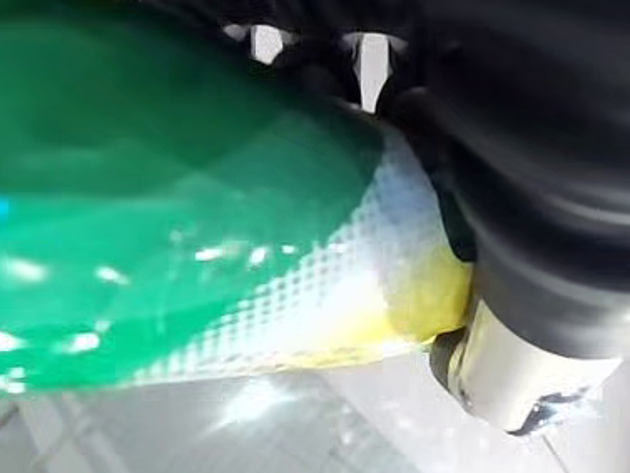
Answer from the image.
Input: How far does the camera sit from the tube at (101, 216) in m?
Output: 0.051 meters
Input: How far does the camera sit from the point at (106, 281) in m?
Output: 0.051 meters
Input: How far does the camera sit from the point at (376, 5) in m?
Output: 0.074 meters
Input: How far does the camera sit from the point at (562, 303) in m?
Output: 0.071 meters
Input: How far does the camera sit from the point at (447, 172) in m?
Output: 0.072 meters
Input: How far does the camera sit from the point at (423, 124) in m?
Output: 0.085 meters
